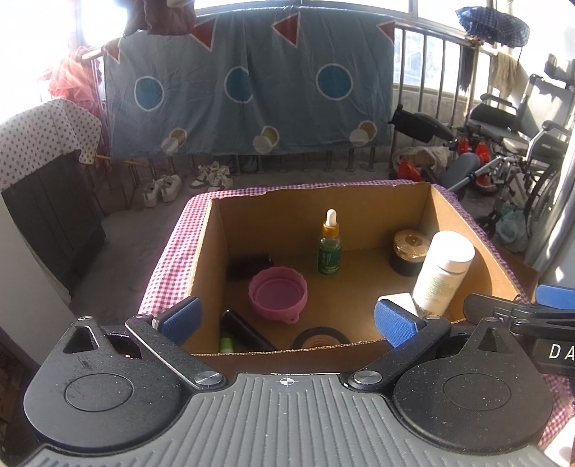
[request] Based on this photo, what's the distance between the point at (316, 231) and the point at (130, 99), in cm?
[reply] Best guess: 148.1 cm.
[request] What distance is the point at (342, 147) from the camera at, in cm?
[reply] It's roughly 149.2 cm from the lens.
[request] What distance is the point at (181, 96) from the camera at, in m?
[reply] I'd estimate 1.243 m.
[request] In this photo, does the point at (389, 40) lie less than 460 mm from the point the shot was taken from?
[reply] No.
